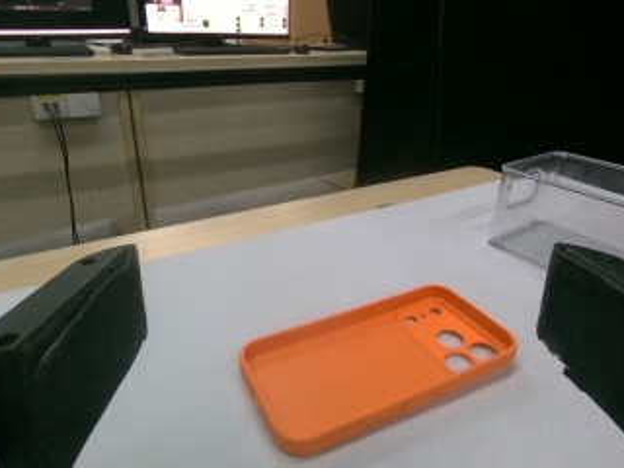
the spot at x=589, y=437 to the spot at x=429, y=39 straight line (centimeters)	132.5
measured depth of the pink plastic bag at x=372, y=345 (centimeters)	can't see any pink plastic bag
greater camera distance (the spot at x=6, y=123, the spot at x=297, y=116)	spot at x=297, y=116
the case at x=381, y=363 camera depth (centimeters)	24.7
